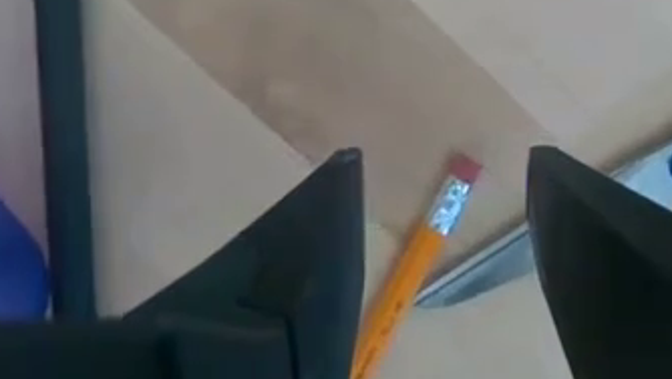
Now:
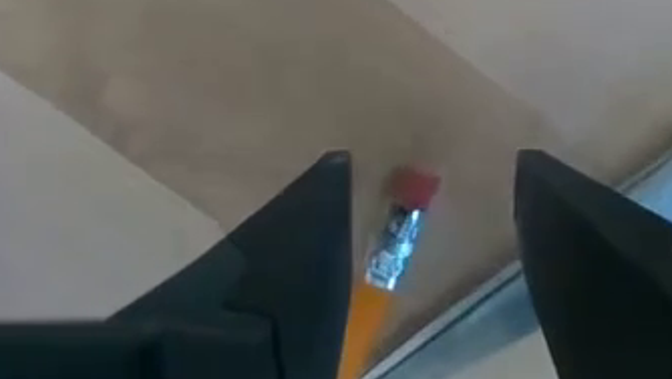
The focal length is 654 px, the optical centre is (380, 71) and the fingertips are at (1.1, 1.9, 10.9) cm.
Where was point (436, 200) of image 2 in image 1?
[479, 178]
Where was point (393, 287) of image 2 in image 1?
[446, 234]
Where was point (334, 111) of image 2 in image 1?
[412, 113]
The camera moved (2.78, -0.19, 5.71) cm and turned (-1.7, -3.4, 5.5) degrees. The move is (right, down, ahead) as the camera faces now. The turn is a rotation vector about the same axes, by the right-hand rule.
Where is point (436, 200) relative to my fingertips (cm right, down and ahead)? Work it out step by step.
Same point in image 1: (479, 178)
Lens distortion: small
With the camera's turn undone = (479, 178) rotated by (1.7, 3.4, -5.5) degrees = (528, 147)
Parallax in x = 528 − 436 = 92 px
Pixels from centre = 528 − 380 = 148 px
Depth = (focal length × move right − pixels from centre × move ahead) ÷ parallax = (654 × 2.78 − 148 × 5.71) ÷ 92 = (1818.12 − 845.08) ÷ 92 = 973.04 ÷ 92 = 10.6 cm
Right of the camera = (x − centre x) × depth ÷ focal length = (436 − 380) × 10.6 ÷ 654 = 0.9 cm
Down from the camera = (y − centre y) × depth ÷ focal length = (200 − 71) × 10.6 ÷ 654 = 2.1 cm
Offset = (right, down, depth) − fingertips = (0.9, 2.1, 10.6) − (1.1, 1.9, 10.9) = (-0.2, 0.2, -0.3) cm
Would the fingertips close on that exact spot? yes
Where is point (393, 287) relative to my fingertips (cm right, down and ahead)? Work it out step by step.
Same point in image 1: (446, 234)
Lens distortion: small
With the camera's turn undone = (446, 234) rotated by (1.7, 3.4, -5.5) degrees = (499, 206)
Parallax in x = 499 − 393 = 106 px
Pixels from centre = 499 − 380 = 119 px
Depth = (focal length × move right − pixels from centre × move ahead) ÷ parallax = (654 × 2.78 − 119 × 5.71) ÷ 106 = (1818.12 − 679.49) ÷ 106 = 1138.63 ÷ 106 = 10.7 cm
Right of the camera = (x − centre x) × depth ÷ focal length = (393 − 380) × 10.7 ÷ 654 = 0.2 cm
Down from the camera = (y − centre y) × depth ÷ focal length = (287 − 71) × 10.7 ÷ 654 = 3.5 cm
Offset = (right, down, depth) − fingertips = (0.2, 3.5, 10.7) − (1.1, 1.9, 10.9) = (-0.9, 1.6, -0.2) cm
Would the fingertips close on that exact spot? maybe
